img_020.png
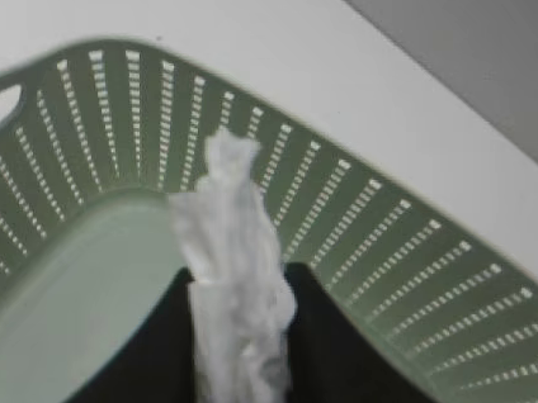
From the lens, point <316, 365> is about 8.5 centimetres away.
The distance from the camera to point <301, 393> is 9.3 centimetres.
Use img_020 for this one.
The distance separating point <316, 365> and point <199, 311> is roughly 2.2 centimetres.
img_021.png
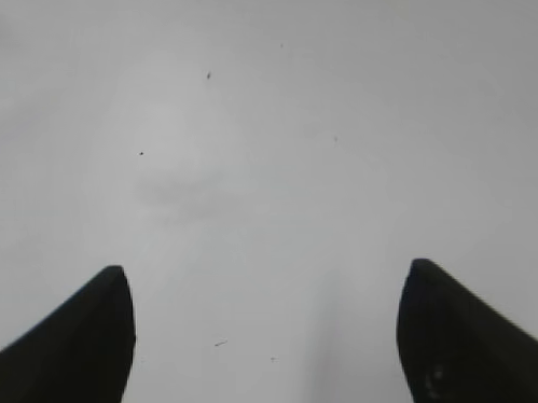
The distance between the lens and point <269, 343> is 31.6 centimetres.
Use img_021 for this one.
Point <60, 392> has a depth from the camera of 8.3 centimetres.
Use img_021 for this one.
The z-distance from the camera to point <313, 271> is 32.1 centimetres.
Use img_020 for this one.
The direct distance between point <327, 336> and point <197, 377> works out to 2.1 centimetres.
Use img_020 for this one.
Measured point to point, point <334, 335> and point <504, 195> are 20.9 centimetres apart.
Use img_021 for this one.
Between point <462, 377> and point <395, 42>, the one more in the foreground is point <462, 377>.
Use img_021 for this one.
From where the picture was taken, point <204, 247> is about 32.5 centimetres away.
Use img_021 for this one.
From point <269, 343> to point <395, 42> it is 20.4 centimetres.
